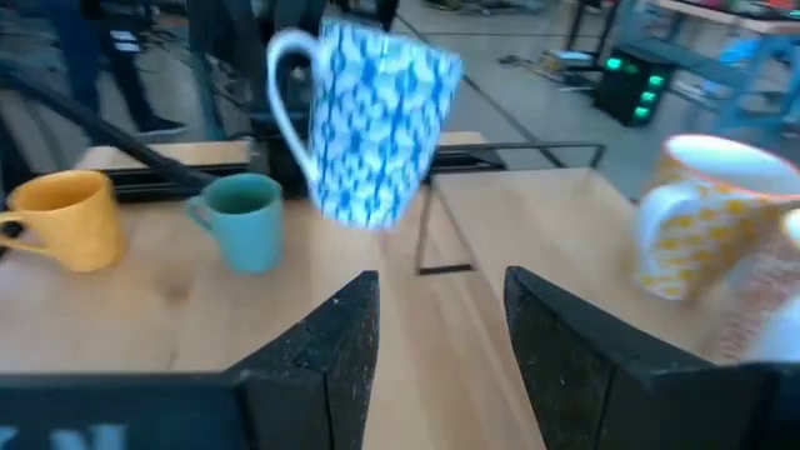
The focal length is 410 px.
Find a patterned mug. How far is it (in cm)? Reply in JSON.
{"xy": [723, 189], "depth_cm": 25.3}
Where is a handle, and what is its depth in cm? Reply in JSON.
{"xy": [290, 39], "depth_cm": 21.3}
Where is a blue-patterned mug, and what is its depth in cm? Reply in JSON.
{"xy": [388, 79], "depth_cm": 20.8}
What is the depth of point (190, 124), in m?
2.493
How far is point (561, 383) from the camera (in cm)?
7.7
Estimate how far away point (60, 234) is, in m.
0.447
